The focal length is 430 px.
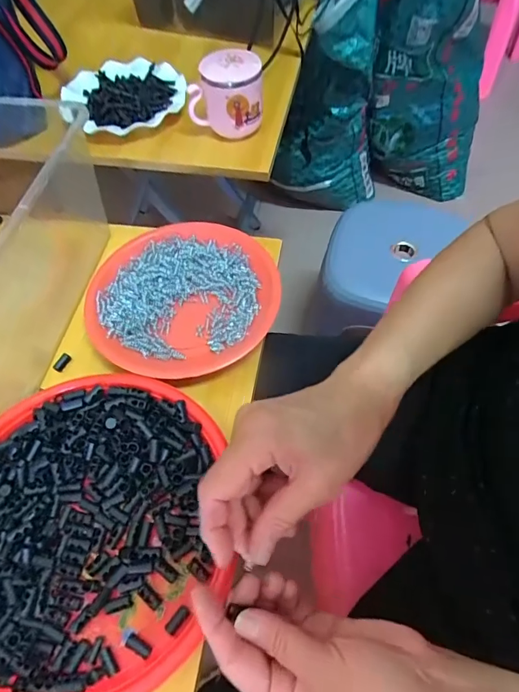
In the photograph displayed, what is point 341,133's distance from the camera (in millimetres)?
1074

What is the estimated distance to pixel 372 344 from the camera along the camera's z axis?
297mm

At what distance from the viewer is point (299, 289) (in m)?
1.139

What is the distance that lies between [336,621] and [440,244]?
2.452 ft

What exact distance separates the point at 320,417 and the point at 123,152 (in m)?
0.532

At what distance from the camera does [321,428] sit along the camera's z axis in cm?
24.1

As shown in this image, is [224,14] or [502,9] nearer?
[224,14]

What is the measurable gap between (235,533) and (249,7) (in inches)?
36.37

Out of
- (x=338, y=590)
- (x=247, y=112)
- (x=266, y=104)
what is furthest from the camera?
(x=266, y=104)

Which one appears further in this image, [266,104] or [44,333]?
[266,104]

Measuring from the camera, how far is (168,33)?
0.781 m

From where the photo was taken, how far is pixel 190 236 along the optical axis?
1.600ft

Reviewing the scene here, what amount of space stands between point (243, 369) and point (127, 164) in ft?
1.238

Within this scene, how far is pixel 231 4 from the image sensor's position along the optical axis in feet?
2.763

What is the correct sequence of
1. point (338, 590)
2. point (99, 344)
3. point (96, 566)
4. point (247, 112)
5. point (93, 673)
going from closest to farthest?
point (93, 673) < point (96, 566) < point (99, 344) < point (338, 590) < point (247, 112)

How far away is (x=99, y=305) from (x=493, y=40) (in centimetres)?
136.4

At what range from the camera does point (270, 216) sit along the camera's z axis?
3.933 feet

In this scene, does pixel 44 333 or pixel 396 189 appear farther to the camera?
pixel 396 189

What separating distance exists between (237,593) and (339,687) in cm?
7.5

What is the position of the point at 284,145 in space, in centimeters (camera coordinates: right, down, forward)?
(5.9, -48.1, 102.9)

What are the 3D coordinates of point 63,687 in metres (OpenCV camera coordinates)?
(-0.129, 0.225, 0.283)

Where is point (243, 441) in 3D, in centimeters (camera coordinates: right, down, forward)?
(-0.9, 5.3, 23.7)

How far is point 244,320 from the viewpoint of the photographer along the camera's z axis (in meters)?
0.434
